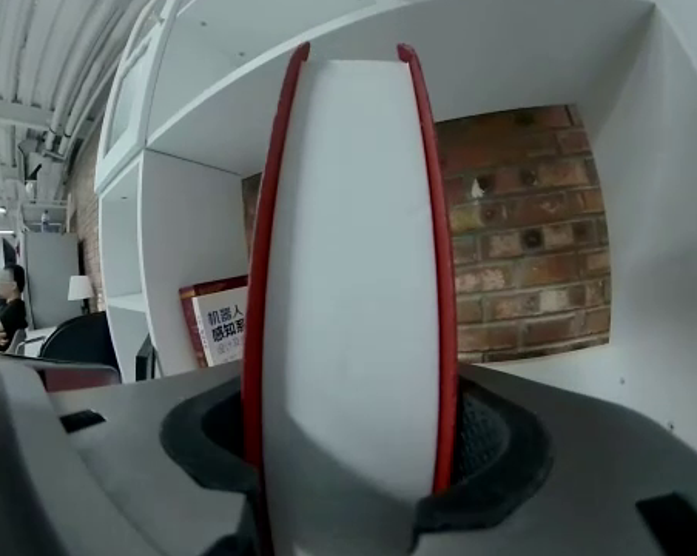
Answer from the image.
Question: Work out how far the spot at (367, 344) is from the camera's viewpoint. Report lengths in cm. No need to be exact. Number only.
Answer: 7

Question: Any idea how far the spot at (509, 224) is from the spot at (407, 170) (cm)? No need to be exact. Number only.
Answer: 42

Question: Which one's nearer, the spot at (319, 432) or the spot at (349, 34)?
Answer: spot at (319, 432)

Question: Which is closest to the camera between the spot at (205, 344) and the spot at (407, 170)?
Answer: spot at (407, 170)

